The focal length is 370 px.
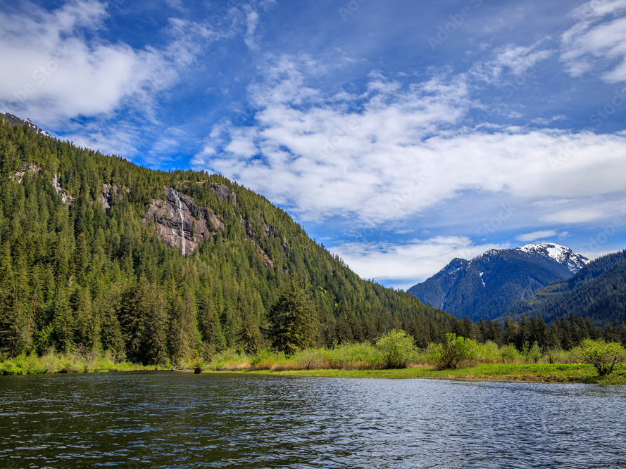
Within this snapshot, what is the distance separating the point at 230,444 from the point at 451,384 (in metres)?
38.2

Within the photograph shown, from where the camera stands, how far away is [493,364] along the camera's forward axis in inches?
2841

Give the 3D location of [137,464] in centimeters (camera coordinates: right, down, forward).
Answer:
(-719, 948, 1508)

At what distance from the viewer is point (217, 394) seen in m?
40.4

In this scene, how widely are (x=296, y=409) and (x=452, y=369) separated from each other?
4898 cm

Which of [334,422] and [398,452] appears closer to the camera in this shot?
[398,452]

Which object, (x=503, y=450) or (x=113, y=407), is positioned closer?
(x=503, y=450)

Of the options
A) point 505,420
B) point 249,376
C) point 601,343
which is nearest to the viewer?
point 505,420

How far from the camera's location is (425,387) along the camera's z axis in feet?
147

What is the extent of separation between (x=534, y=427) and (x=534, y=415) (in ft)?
13.9

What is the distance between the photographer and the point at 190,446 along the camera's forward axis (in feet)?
59.6

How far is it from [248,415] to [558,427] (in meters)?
19.9

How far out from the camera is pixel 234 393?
138ft

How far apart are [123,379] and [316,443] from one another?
201 feet

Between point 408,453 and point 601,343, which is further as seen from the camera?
point 601,343

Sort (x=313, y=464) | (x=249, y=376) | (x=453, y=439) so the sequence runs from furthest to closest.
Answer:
(x=249, y=376)
(x=453, y=439)
(x=313, y=464)

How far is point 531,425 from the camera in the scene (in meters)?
22.7

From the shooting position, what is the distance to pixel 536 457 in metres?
16.3

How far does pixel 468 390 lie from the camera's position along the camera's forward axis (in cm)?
4156

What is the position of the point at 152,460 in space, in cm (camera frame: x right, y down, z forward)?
(-682, 967, 1564)

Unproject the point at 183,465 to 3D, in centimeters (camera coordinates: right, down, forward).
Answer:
(-524, 939, 1489)

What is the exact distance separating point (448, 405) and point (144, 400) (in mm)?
27825

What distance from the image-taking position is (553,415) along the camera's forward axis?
25.6 metres
